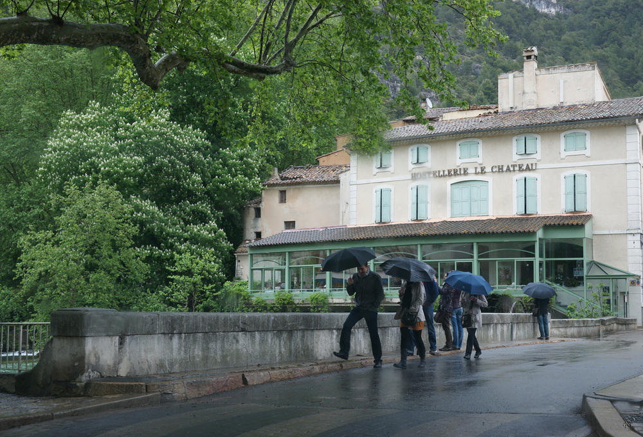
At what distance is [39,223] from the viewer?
130 feet

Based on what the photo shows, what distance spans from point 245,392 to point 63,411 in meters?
2.49

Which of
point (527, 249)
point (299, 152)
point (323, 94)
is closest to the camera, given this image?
point (323, 94)

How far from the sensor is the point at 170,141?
3988 centimetres

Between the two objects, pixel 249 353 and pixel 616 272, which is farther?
pixel 616 272

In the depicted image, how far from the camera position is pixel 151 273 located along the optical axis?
126 feet

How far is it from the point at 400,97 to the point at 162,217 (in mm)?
24794

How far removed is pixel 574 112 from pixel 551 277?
9.82 m

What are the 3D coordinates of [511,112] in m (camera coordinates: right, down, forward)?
(11.81, -6.58, 45.12)

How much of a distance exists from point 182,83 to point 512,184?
20.1m

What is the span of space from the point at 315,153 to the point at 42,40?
1815 inches

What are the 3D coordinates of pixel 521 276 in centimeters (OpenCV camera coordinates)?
(1041, 299, 3772)

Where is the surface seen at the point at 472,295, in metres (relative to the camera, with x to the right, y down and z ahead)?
(3.04, 1.56, 14.63)

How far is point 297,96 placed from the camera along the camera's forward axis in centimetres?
1855

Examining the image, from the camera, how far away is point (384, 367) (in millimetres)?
12742

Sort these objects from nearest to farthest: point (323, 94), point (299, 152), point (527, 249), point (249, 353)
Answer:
point (249, 353), point (323, 94), point (527, 249), point (299, 152)

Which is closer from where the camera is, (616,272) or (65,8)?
(65,8)

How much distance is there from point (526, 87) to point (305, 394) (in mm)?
44355

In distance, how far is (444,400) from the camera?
838 cm

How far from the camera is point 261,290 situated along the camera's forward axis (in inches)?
1704

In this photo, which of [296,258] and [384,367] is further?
[296,258]

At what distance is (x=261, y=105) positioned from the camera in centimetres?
1881

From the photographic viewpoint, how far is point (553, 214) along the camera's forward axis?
40.1 meters
